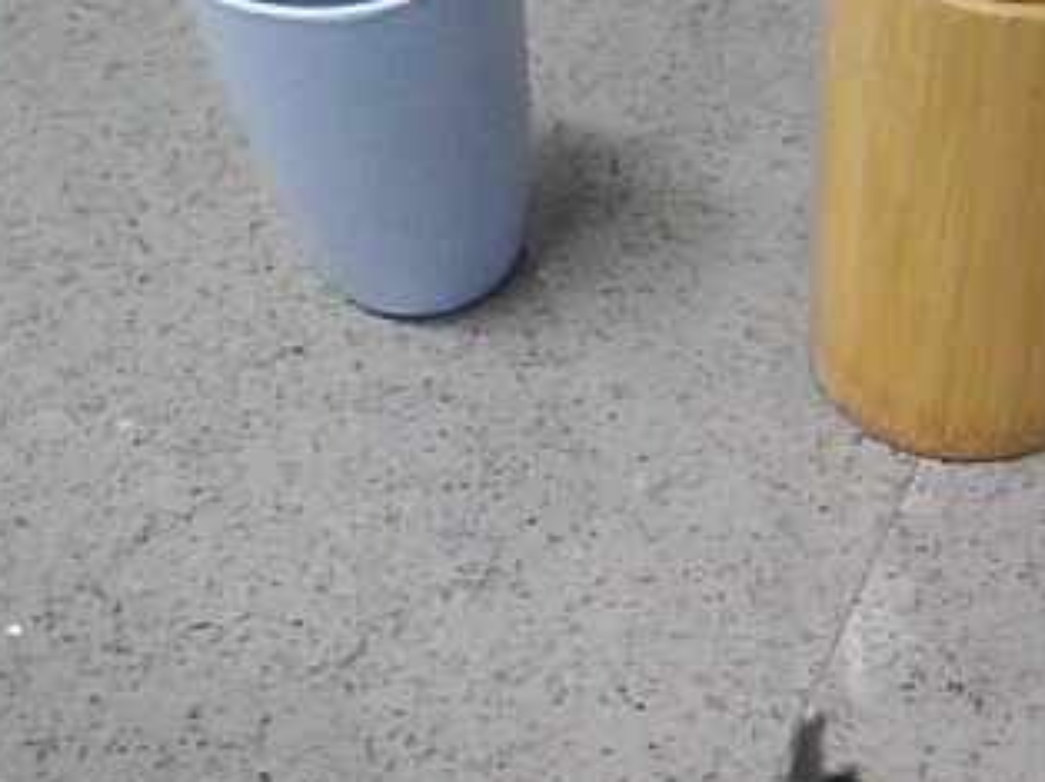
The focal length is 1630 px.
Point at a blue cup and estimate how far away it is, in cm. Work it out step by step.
Position in the image: (381, 104)
Edges: (226, 82), (527, 57)
Size in the image = sqrt((527 - 226)^2 + (82 - 57)^2) = 302 px
Actual size ≈ 7.0 cm
Distance = focal length * actual size / size in the image = 1630 * 7.0 / 302 = 37.8 cm
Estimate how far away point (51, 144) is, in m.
0.493
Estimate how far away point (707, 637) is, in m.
0.375
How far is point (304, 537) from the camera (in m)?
0.396
